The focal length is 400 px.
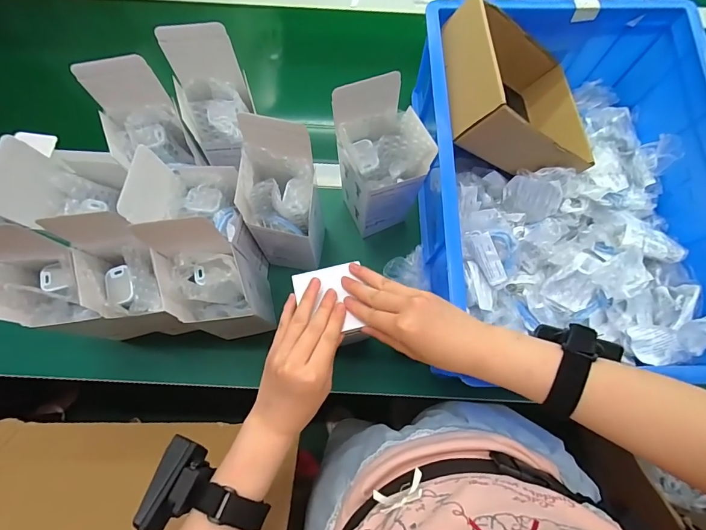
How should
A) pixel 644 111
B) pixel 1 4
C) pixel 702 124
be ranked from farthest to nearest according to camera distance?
1. pixel 1 4
2. pixel 644 111
3. pixel 702 124

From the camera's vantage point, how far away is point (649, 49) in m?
0.558

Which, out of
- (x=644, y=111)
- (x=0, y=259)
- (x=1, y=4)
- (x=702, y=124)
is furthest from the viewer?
(x=1, y=4)

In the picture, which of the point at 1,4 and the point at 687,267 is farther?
the point at 1,4

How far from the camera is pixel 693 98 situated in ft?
1.630

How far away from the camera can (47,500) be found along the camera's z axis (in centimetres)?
44.4

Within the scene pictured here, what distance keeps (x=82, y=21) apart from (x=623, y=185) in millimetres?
1042

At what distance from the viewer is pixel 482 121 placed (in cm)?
42.8

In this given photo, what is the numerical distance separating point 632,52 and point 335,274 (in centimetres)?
55.3

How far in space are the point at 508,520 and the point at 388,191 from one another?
32.5 centimetres

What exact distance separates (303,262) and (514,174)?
0.295 m

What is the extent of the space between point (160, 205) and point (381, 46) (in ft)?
2.601

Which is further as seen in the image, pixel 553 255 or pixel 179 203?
pixel 553 255

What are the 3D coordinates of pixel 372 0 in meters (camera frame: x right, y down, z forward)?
(0.034, -0.466, 0.695)

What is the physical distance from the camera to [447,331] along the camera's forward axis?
0.329 meters

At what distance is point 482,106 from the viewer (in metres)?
0.431

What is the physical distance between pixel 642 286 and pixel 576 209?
0.393 feet

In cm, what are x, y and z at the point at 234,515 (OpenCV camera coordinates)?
(-9.8, 20.5, 32.4)

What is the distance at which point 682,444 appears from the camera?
283 millimetres

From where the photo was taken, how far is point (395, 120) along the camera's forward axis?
43.6 cm

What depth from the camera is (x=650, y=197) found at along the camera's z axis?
531 millimetres

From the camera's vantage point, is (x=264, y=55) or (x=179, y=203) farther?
(x=264, y=55)

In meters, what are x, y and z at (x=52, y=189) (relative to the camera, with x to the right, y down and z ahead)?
(-0.299, -0.075, 0.393)
